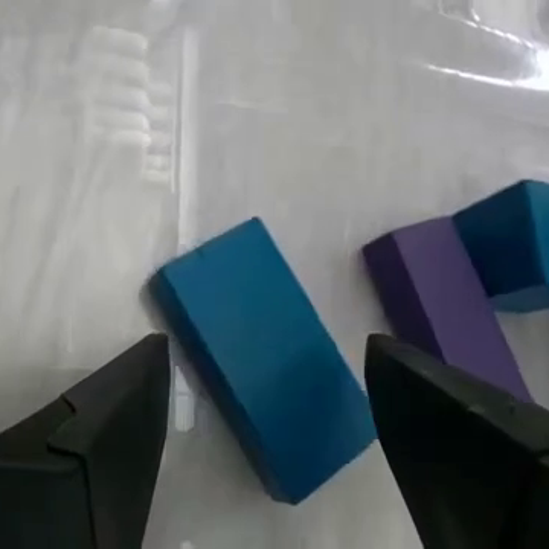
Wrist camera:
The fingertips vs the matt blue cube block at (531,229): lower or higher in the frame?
Lower

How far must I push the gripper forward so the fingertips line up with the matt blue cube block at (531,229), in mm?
~32 mm

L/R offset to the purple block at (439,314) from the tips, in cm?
Right: 5.0 cm

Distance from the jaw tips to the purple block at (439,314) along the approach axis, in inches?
~1.0 in

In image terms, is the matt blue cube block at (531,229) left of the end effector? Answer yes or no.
No

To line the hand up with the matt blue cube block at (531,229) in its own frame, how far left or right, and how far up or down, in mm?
Right: 74 mm, up: 21 mm

